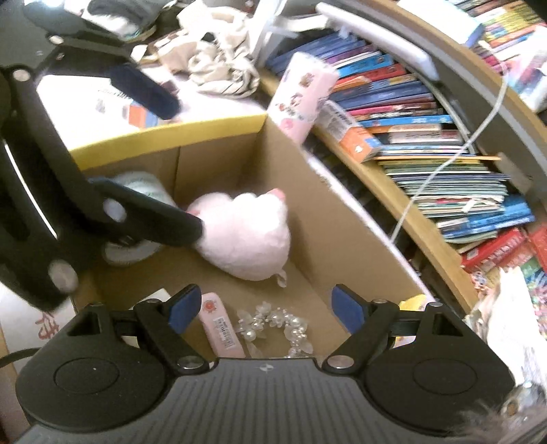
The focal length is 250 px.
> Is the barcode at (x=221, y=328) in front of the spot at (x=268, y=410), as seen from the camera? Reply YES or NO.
NO
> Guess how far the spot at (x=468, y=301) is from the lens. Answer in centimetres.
Estimated at 33.1 centimetres.
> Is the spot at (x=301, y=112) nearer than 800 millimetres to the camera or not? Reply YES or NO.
YES
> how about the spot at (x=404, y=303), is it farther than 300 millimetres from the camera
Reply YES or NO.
NO
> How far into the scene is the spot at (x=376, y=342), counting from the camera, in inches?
It's about 2.6 inches away.
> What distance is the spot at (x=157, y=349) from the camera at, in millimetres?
About 59 millimetres from the camera.
